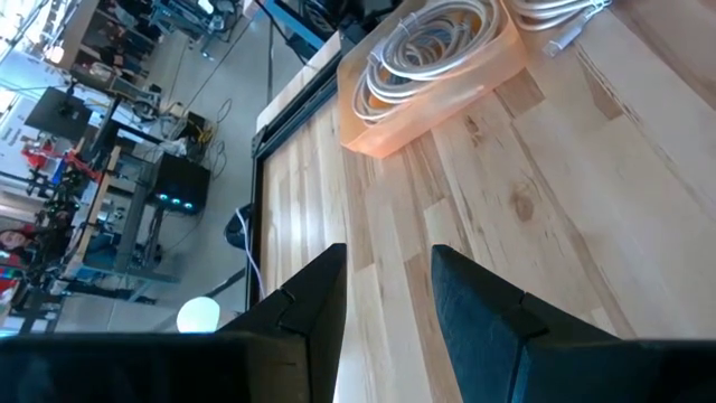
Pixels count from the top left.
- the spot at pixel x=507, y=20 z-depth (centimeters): 39.0
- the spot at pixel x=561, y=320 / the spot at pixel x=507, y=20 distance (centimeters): 41.4
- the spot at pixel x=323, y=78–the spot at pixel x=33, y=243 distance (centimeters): 379.3
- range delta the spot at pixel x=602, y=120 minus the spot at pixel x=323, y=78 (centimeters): -41.0
